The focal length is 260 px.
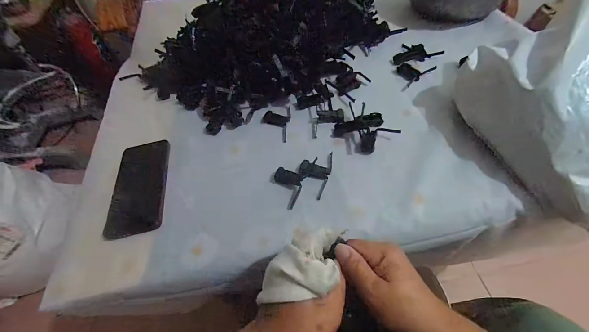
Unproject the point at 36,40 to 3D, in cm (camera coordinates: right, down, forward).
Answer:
(-113.0, -55.0, 115.4)

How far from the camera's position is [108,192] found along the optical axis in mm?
401

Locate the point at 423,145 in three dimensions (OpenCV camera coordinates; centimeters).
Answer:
(20.0, -3.2, 40.9)

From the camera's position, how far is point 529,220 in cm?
36.0

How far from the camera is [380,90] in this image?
1.622ft

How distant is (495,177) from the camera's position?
0.36 m

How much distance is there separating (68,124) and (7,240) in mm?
845

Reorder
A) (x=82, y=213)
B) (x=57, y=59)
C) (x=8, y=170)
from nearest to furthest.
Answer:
(x=82, y=213) < (x=8, y=170) < (x=57, y=59)

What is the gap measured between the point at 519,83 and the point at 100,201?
1.953ft

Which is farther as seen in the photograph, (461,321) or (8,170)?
(8,170)

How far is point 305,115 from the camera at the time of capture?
47.3 centimetres

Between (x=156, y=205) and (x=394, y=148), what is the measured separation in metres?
0.37

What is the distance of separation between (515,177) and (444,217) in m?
0.11

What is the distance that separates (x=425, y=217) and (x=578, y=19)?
0.30m

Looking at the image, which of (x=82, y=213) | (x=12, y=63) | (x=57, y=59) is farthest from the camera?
(x=57, y=59)

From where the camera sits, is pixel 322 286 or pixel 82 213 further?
pixel 82 213

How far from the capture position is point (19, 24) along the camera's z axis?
108.7cm

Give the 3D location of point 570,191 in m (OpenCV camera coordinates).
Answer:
(0.328, 0.030, 0.313)

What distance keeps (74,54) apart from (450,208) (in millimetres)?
1717

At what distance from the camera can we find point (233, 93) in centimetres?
48.8

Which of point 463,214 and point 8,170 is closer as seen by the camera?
point 463,214

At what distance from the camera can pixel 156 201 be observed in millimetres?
388

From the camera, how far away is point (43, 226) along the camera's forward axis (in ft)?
2.58
